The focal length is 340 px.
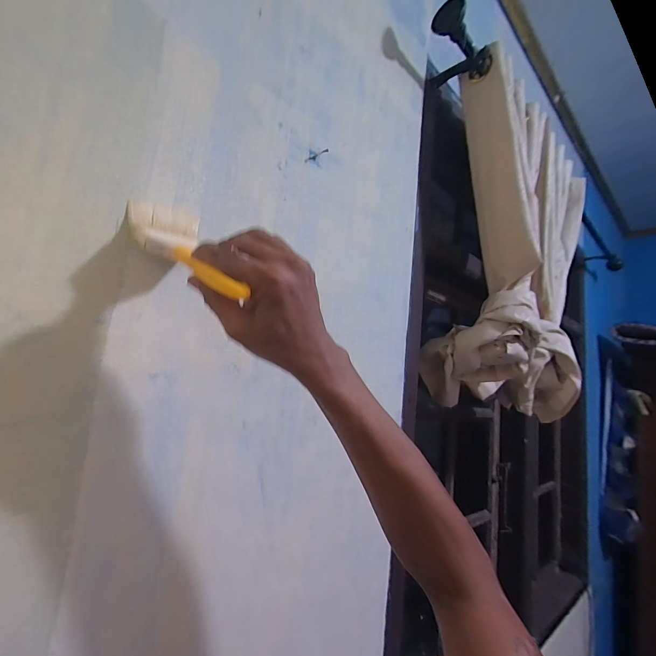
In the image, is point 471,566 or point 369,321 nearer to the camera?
point 471,566

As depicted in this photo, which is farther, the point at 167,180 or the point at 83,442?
the point at 167,180

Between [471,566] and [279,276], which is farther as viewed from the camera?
[471,566]

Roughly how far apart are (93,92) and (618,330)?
142.9 cm

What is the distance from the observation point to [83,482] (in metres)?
0.306

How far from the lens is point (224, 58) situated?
41.4 cm

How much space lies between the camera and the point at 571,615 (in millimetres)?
1150

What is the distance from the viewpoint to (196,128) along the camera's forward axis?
387 millimetres

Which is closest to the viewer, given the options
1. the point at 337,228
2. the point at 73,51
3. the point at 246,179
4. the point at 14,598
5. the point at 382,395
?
the point at 14,598

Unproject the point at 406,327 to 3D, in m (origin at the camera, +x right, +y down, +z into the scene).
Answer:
(0.145, -0.001, 0.632)

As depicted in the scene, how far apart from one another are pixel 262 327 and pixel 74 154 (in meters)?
0.246

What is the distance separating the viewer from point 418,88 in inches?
26.88

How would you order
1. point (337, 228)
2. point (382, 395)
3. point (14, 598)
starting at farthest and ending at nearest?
point (382, 395) > point (337, 228) > point (14, 598)

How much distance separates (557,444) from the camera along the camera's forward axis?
1211 mm

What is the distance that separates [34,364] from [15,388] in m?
0.022

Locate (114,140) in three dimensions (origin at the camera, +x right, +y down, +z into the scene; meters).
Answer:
(-0.208, -0.182, 0.332)

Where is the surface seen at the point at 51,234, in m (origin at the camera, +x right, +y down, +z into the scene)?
(-0.240, -0.082, 0.298)

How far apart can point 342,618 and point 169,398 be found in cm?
42.0

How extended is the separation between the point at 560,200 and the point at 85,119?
38.96 inches

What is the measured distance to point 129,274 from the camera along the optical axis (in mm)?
337

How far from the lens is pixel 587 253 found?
124.2 centimetres

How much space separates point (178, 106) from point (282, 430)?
1.301 ft

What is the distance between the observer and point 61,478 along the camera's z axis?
29.6 cm
